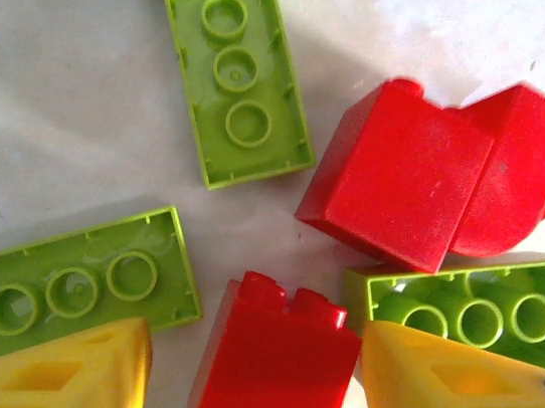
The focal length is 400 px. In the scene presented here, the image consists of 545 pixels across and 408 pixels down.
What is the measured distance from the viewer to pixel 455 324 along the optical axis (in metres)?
0.111

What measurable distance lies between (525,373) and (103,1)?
140 mm

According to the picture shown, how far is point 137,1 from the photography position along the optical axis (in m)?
0.118

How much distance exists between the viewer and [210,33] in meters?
0.109

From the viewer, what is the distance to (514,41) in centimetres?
13.8

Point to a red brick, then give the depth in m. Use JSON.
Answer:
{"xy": [275, 358], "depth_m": 0.089}

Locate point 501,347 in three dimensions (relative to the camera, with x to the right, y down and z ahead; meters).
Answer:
(0.067, 0.042, 0.119)

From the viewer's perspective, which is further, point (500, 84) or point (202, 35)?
point (500, 84)

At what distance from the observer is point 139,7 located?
11.8 centimetres

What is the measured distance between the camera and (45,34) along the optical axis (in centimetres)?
11.4

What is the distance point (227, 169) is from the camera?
0.112 metres

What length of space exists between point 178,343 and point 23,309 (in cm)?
4.4

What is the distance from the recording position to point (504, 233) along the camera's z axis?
0.329 feet

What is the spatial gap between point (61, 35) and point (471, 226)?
127 mm

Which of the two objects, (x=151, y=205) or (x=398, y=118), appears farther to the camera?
(x=151, y=205)

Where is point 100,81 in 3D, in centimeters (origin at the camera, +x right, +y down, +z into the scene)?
(-5.2, -3.7, 11.6)
